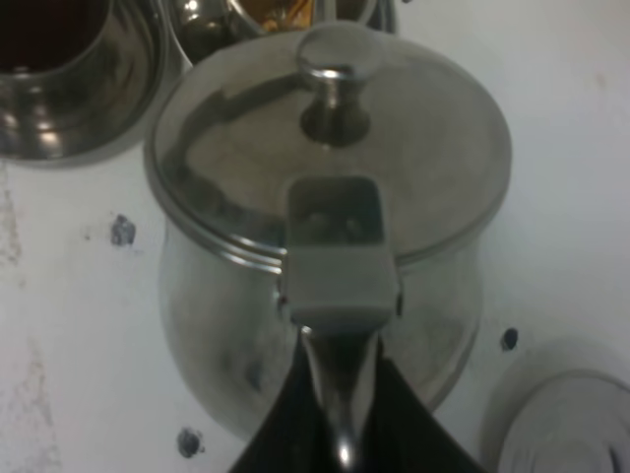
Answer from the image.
Prompt: Give me the depth of the spot at pixel (497, 316).
Response: around 268mm

Prompt: Estimate the distance between the camera and the spot at pixel (321, 237).
Response: around 97mm

Prompt: Measure the spot at pixel (541, 44) to the spot at pixel (497, 316), straight line.
Response: around 134mm

Prompt: How far into the scene is the spot at pixel (16, 101), counting from the camera?
Response: around 207mm

Prompt: how far is it the spot at pixel (321, 237) to the spot at pixel (16, 101)
Response: around 158mm

